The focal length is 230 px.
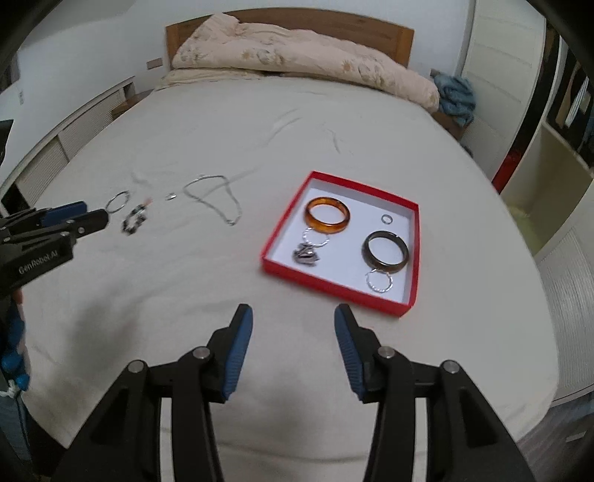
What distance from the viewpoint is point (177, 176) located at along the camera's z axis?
43.9 centimetres

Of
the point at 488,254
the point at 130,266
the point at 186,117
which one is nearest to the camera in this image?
the point at 130,266

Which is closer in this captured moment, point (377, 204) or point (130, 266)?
point (130, 266)

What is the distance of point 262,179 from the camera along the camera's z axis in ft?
1.42

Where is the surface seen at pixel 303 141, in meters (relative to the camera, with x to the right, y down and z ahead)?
(0.024, -0.274, 0.537)

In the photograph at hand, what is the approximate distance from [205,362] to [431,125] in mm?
1143

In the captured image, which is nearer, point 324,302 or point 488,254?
point 324,302

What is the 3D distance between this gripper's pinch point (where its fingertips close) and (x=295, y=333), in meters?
0.15

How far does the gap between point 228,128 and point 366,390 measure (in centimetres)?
68.8

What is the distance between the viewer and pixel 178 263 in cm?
31.2

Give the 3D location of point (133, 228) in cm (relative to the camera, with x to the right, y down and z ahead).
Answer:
(-29.9, -3.9, 34.8)

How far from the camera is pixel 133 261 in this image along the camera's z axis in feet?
1.01

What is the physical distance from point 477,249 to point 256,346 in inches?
17.91

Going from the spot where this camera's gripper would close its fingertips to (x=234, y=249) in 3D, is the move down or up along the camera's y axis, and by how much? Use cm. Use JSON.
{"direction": "up", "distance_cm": 3.6}

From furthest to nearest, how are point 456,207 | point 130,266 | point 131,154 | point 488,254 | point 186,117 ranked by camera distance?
point 186,117 > point 131,154 > point 456,207 > point 488,254 > point 130,266

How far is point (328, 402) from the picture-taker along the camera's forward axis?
0.21 metres

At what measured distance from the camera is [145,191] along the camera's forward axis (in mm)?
410

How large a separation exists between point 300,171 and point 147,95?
1.81 meters

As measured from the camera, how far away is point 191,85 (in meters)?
1.01

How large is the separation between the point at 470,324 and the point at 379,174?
366 mm

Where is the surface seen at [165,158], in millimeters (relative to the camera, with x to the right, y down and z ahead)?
(-331, -232, 485)

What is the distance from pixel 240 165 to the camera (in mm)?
462

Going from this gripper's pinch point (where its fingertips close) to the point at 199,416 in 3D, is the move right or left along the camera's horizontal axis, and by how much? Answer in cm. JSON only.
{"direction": "left", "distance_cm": 2.9}

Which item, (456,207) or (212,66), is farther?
(212,66)

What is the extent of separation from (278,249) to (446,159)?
2.128 feet

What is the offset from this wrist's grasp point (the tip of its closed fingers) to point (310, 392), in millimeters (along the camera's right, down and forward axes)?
(17, 126, 93)

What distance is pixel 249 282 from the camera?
0.992 feet
